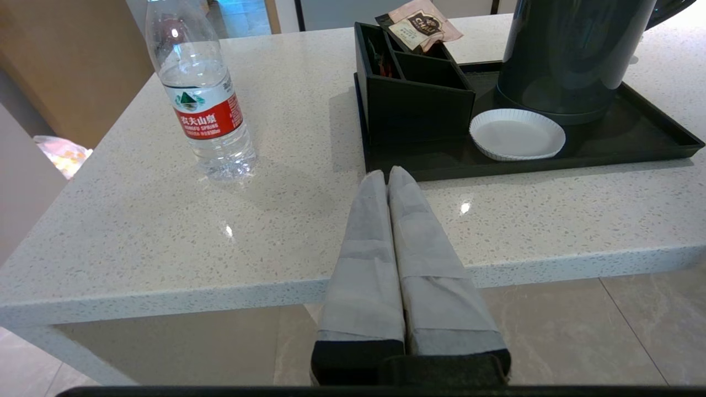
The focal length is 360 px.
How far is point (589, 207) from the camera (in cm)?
35.1
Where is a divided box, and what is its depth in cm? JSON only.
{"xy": [413, 94], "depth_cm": 38.5}
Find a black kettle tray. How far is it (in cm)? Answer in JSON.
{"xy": [645, 144], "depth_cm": 40.9}
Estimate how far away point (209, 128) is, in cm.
35.8
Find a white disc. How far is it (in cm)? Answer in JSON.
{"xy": [518, 134], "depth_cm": 43.3}
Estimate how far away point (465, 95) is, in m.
0.392
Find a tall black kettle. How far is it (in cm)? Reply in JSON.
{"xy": [573, 52], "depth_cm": 39.0}
